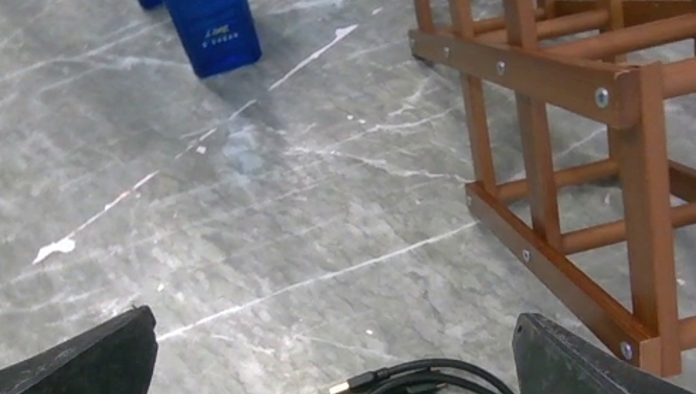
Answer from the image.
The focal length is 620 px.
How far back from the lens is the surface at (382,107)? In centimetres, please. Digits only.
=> 50.8
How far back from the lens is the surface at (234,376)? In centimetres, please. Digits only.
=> 40.6
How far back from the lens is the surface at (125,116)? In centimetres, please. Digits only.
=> 51.9
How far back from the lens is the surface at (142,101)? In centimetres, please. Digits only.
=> 52.6
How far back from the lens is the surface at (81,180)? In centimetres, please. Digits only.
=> 49.1
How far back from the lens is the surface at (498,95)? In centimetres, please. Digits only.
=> 50.5
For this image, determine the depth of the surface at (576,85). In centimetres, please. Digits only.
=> 24.5
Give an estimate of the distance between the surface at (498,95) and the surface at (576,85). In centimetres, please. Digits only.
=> 26.5
